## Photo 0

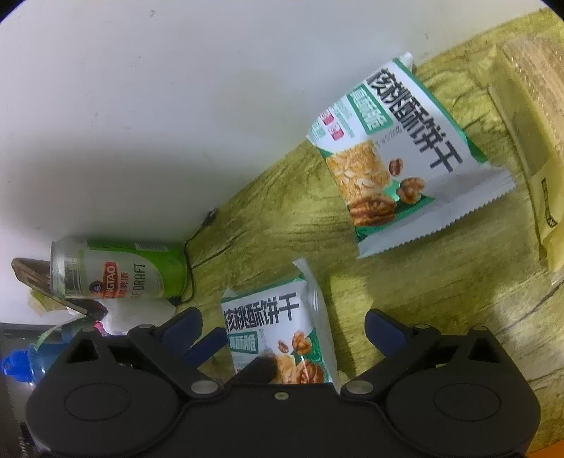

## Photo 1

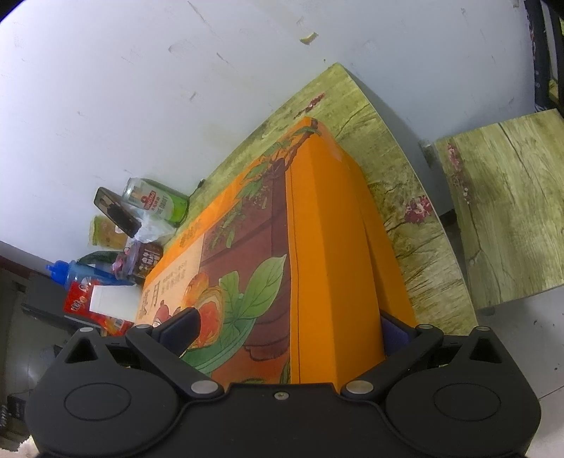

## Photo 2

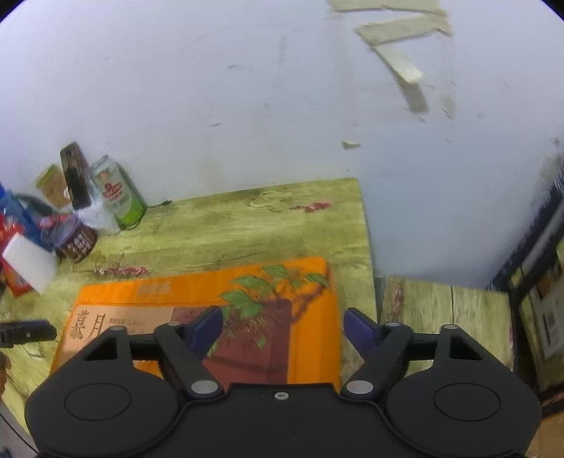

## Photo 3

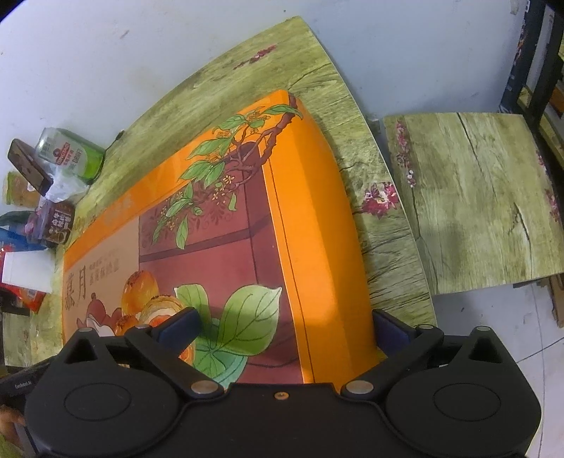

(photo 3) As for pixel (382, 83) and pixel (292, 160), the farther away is pixel (382, 83).
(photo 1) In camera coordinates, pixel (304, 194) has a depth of 0.151 m.
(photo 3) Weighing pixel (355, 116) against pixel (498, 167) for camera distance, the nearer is pixel (355, 116).
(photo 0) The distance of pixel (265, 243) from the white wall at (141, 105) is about 0.144 m.
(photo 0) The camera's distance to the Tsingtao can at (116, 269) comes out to 0.227 m.
